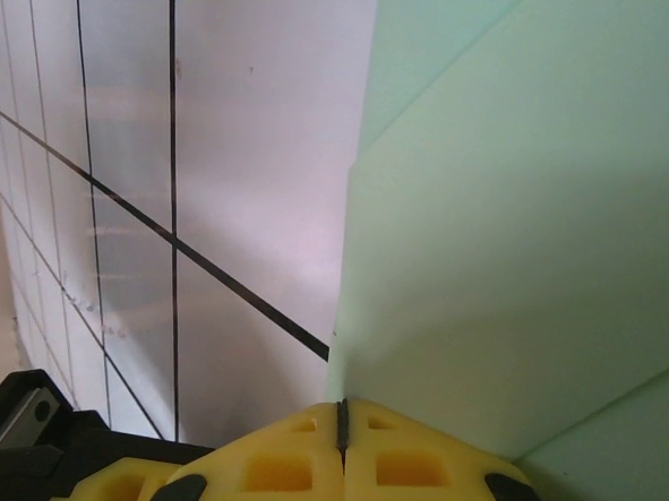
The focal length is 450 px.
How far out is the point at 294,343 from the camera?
10.9cm

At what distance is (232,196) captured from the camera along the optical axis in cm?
12.2

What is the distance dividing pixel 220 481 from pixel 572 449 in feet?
0.163

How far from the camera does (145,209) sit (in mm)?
173

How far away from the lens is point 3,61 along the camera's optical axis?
363mm

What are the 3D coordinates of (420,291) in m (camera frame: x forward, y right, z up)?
(0.078, 0.015, -0.007)

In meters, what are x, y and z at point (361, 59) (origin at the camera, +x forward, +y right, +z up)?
(0.081, 0.005, 0.034)

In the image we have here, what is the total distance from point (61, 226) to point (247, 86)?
0.245 metres

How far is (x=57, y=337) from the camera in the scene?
1.237ft

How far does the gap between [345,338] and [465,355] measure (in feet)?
0.093

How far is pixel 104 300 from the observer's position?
238 mm

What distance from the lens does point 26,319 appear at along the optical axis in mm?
530

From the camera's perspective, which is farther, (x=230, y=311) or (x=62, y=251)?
(x=62, y=251)

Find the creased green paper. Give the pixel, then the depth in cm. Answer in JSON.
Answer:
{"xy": [516, 213], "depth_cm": 6.4}

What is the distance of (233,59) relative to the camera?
111 mm

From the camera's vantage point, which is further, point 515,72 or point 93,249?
point 93,249

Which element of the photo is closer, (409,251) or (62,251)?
(409,251)

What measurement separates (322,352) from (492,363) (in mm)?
43
